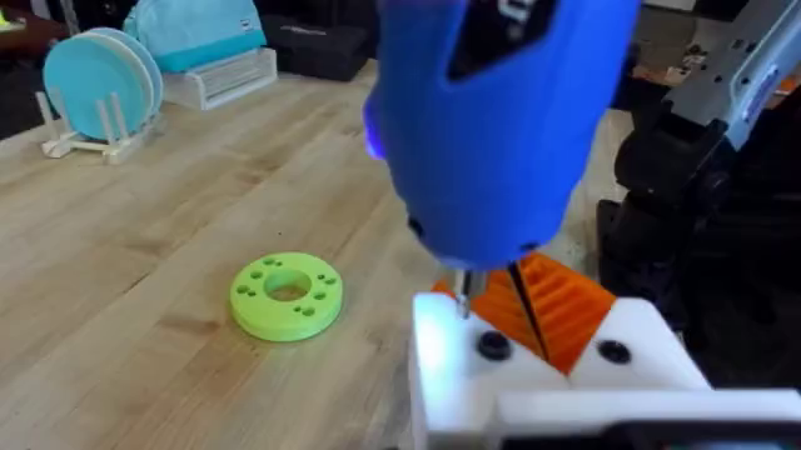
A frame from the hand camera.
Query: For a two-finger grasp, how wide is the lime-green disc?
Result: 8.5 cm.
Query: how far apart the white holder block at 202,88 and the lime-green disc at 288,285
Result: 40.9 cm.
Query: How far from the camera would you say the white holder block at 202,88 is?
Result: 65.1 cm.
